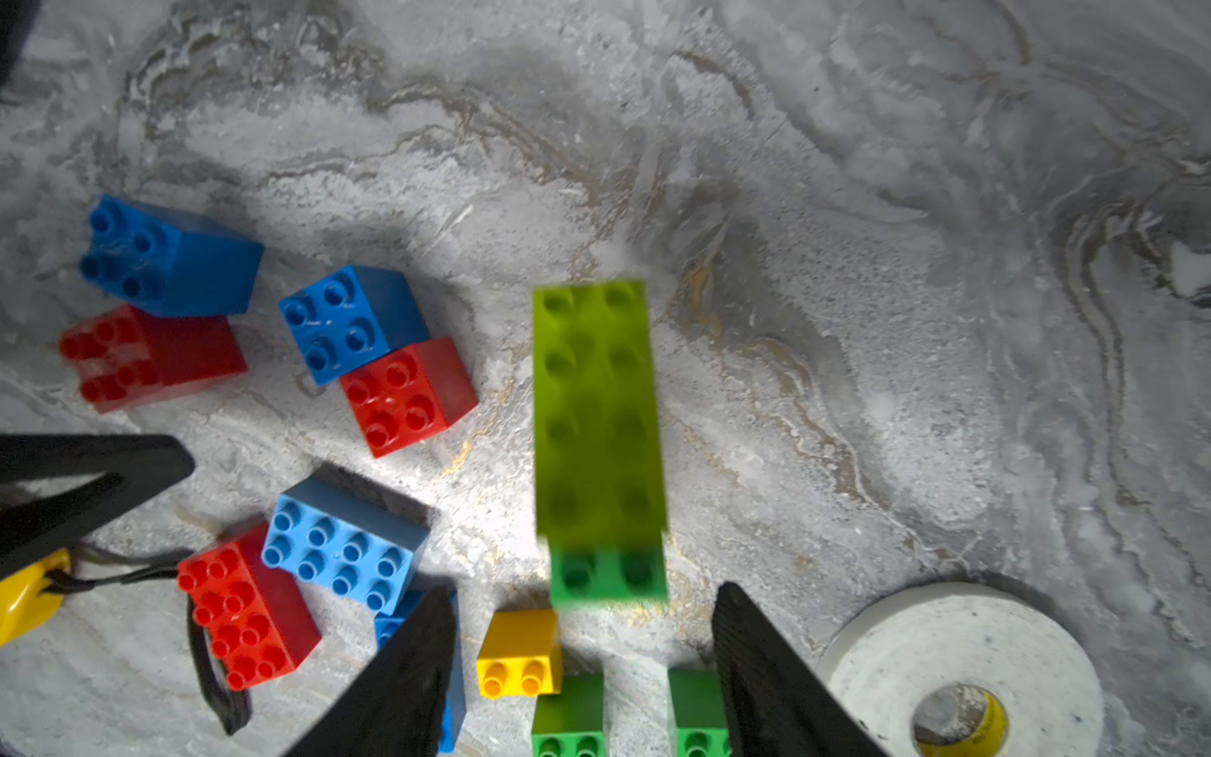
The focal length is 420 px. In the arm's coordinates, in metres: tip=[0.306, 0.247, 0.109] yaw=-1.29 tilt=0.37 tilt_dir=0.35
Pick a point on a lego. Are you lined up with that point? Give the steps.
Lego: pixel (355, 319)
Going straight down, the gripper lands at: (590, 586)
Offset right in the image ≈ -0.085 m
Offset up in the image ≈ 0.061 m
Image right, in the arm's axes = (cos(yaw), sin(yaw)) = (cos(-1.29), sin(-1.29)) = (0.277, -0.961)
Image up, in the arm's axes = (-sin(yaw), cos(yaw)) = (0.961, 0.277)
Move = offset right × image right + offset up × image up = -0.085 × (0.277, -0.961) + 0.061 × (0.961, 0.277) = (0.035, 0.099) m
Target = tip + move = (0.306, 0.247) + (0.035, 0.099) = (0.341, 0.346) m
Distance to move = √(0.035² + 0.099²) = 0.105 m
Lined up (within 0.02 m)? 0.105 ≥ 0.02, so no
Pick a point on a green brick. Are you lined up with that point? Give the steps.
Green brick: pixel (569, 713)
Going straight down, the gripper lands at: (590, 586)
Offset right in the image ≈ -0.010 m
Offset up in the image ≈ -0.101 m
Image right, in the arm's axes = (cos(yaw), sin(yaw)) = (cos(-1.29), sin(-1.29)) = (0.277, -0.961)
Image up, in the arm's axes = (-sin(yaw), cos(yaw)) = (0.961, 0.277)
Move = offset right × image right + offset up × image up = -0.010 × (0.277, -0.961) + (-0.101) × (0.961, 0.277) = (-0.100, -0.018) m
Target = tip + move = (0.306, 0.247) + (-0.100, -0.018) = (0.206, 0.229) m
Distance to move = √((-0.100)² + (-0.018)²) = 0.102 m
Lined up (within 0.02 m)? 0.102 ≥ 0.02, so no
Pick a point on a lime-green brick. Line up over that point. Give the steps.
Lime-green brick: pixel (599, 474)
Going straight down, the gripper lands at: (590, 586)
Offset right in the image ≈ 0.002 m
Offset up in the image ≈ 0.025 m
Image right, in the arm's axes = (cos(yaw), sin(yaw)) = (cos(-1.29), sin(-1.29)) = (0.277, -0.961)
Image up, in the arm's axes = (-sin(yaw), cos(yaw)) = (0.961, 0.277)
Move = offset right × image right + offset up × image up = 0.002 × (0.277, -0.961) + 0.025 × (0.961, 0.277) = (0.025, 0.005) m
Target = tip + move = (0.306, 0.247) + (0.025, 0.005) = (0.331, 0.252) m
Distance to move = √(0.025² + 0.005²) = 0.025 m
Lined up to begin with (within 0.02 m)? 0.025 ≥ 0.02, so no
